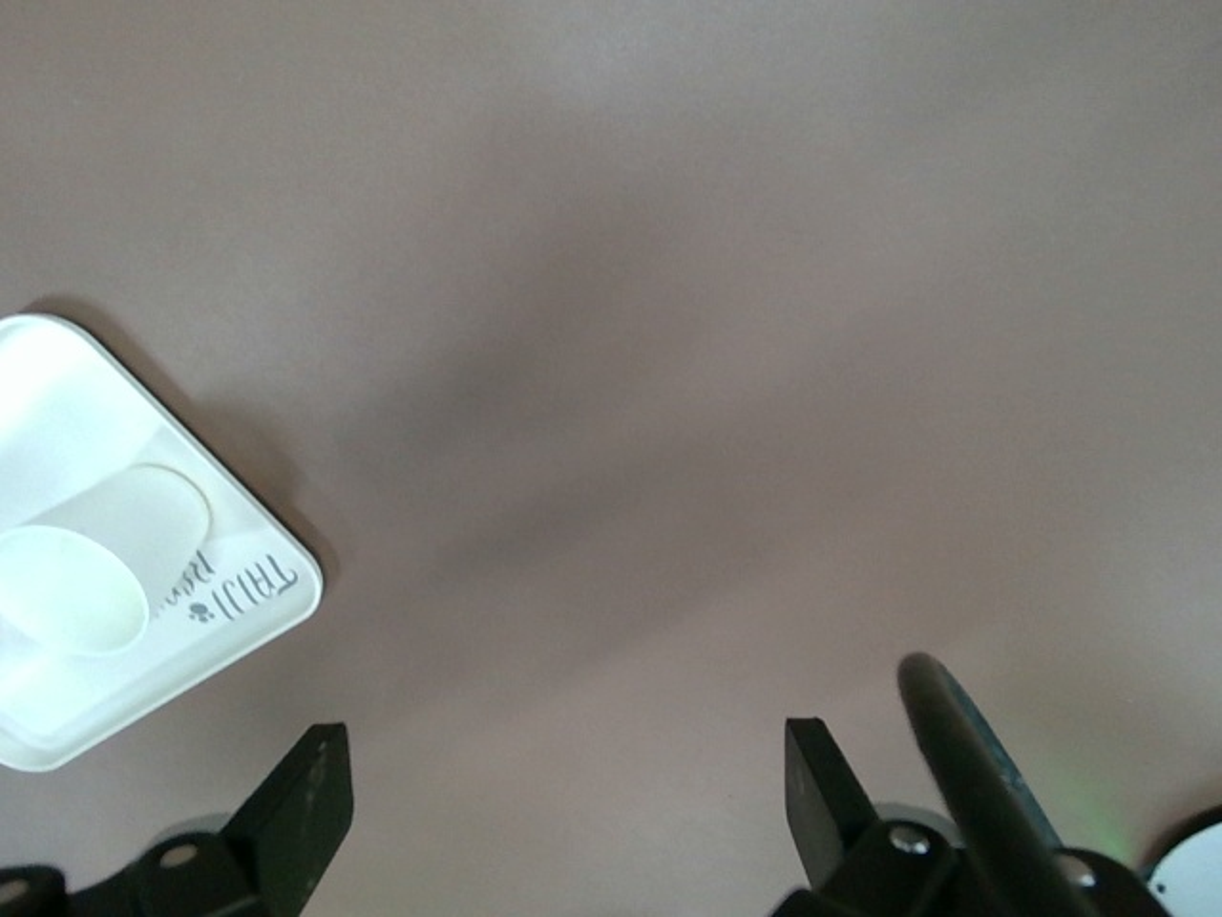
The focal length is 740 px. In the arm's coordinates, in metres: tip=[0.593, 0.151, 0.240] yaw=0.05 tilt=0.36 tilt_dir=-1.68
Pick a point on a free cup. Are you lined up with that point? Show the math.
Free cup: at (79, 585)
Spot straight below the gripper: (616, 363)
Offset right in the picture ~ -0.261 m
Offset up in the picture ~ -0.086 m
Picture right, in the arm's axes = (cos(yaw), sin(yaw)) = (cos(0.05), sin(0.05)) = (0.999, 0.050)
Picture up, in the arm's axes = (-sin(yaw), cos(yaw)) = (-0.050, 0.999)
Move = offset right * picture right + offset up * picture up = -0.261 * (0.999, 0.050) + (-0.086) * (-0.050, 0.999) = (-0.256, -0.099) m
Goal = tip + move = (0.593, 0.151) + (-0.256, -0.099) = (0.337, 0.052) m
Length of the move = sqrt((-0.256)**2 + (-0.099)**2) = 0.274 m
Lined up (within 0.02 m)? 0.274 >= 0.02, so no
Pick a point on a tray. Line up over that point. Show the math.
Tray: at (230, 593)
Spot straight below the gripper: (616, 363)
Offset right in the picture ~ -0.240 m
Offset up in the picture ~ -0.146 m
Picture right, in the arm's axes = (cos(yaw), sin(yaw)) = (cos(0.05), sin(0.05)) = (0.999, 0.050)
Picture up, in the arm's axes = (-sin(yaw), cos(yaw)) = (-0.050, 0.999)
Move = offset right * picture right + offset up * picture up = -0.240 * (0.999, 0.050) + (-0.146) * (-0.050, 0.999) = (-0.232, -0.158) m
Goal = tip + move = (0.593, 0.151) + (-0.232, -0.158) = (0.361, -0.007) m
Length of the move = sqrt((-0.232)**2 + (-0.158)**2) = 0.281 m
Lined up before the move (within 0.02 m)? 0.281 >= 0.02, so no
